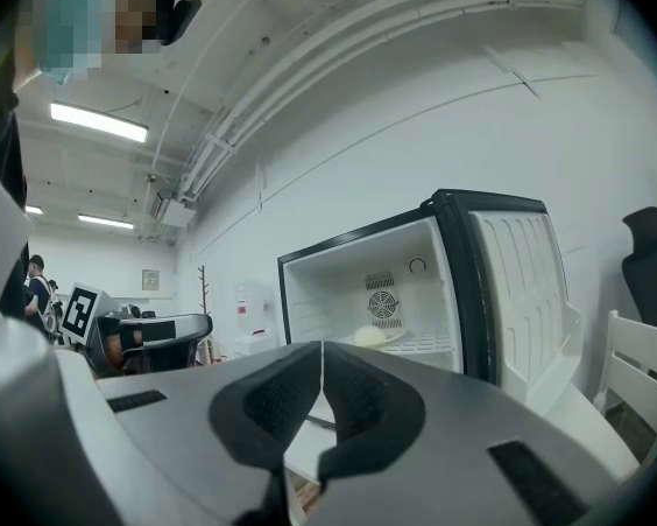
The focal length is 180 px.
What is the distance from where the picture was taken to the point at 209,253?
2399 millimetres

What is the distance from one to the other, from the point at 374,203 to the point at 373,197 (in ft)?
0.140

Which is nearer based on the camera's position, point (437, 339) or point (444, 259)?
point (444, 259)

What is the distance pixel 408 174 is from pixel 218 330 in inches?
105.09

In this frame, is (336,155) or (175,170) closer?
(336,155)

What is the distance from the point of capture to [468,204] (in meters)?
0.218

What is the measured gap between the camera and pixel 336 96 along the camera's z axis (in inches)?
50.90

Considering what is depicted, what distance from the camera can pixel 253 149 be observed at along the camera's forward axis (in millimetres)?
1968

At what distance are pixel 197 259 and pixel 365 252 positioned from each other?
336.4 centimetres

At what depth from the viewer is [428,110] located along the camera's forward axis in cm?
85.1

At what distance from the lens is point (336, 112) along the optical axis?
127.7 centimetres

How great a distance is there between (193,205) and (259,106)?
8.079 feet

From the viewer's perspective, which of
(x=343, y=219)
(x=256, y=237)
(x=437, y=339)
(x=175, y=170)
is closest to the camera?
(x=437, y=339)

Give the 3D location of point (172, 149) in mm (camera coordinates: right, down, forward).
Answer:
(-2462, -1769, 1887)

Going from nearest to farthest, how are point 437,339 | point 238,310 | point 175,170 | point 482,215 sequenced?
point 482,215 < point 437,339 < point 238,310 < point 175,170

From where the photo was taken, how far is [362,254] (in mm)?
432

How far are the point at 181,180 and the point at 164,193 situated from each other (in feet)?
1.570

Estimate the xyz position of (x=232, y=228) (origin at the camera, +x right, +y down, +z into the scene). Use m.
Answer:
(-1.219, -0.437, 2.027)

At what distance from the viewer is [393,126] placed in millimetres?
989

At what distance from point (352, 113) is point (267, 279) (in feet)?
5.332

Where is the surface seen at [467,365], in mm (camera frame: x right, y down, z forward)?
(208, 155, 204)

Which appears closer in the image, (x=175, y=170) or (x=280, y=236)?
(x=280, y=236)

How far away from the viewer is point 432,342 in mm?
331
